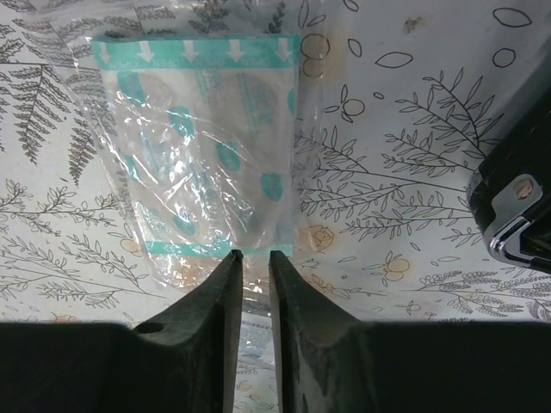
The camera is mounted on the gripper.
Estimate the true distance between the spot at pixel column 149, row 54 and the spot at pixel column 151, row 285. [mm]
approximately 127 mm
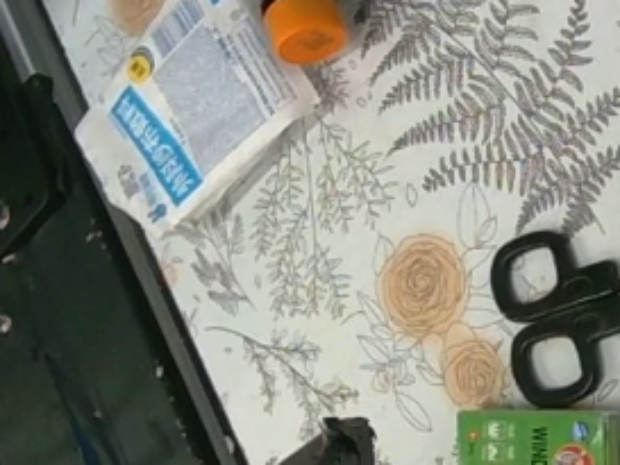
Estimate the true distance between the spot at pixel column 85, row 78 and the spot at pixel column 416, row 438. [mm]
approximately 257 mm
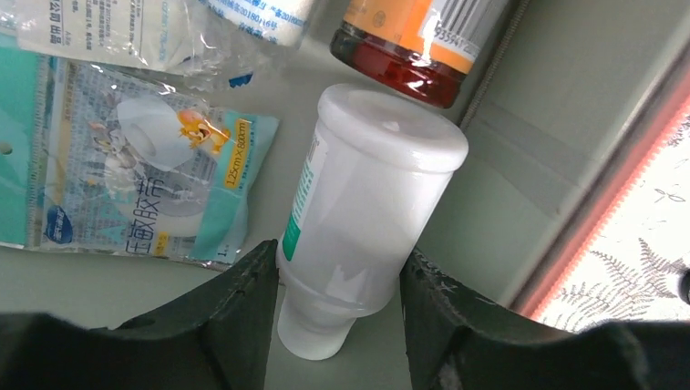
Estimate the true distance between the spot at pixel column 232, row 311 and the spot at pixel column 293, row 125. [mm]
approximately 92 mm
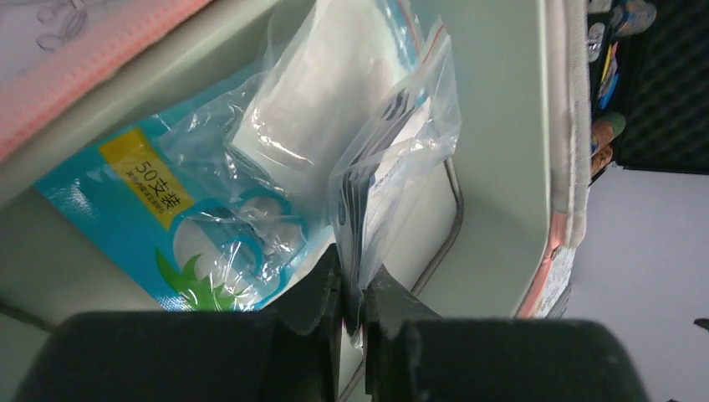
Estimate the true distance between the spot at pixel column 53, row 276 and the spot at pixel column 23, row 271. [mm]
approximately 8 mm
